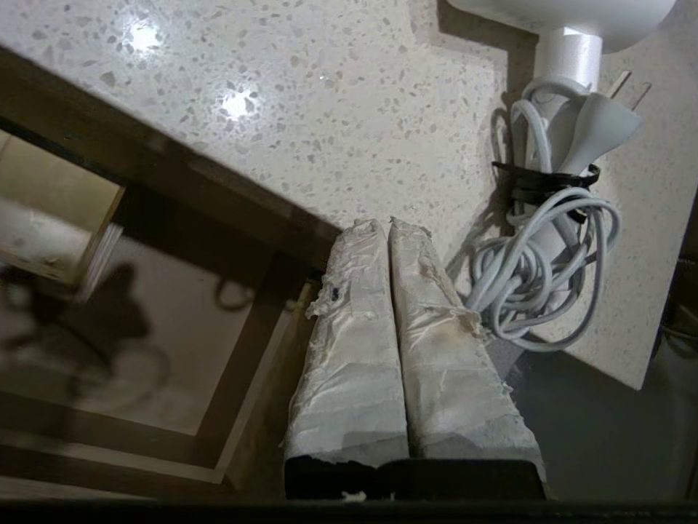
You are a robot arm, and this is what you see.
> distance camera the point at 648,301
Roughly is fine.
approx. 15 in
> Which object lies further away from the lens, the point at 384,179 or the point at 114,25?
the point at 384,179
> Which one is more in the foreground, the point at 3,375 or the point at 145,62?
the point at 145,62
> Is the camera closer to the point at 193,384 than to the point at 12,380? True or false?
false
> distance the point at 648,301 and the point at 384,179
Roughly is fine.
approx. 11 in
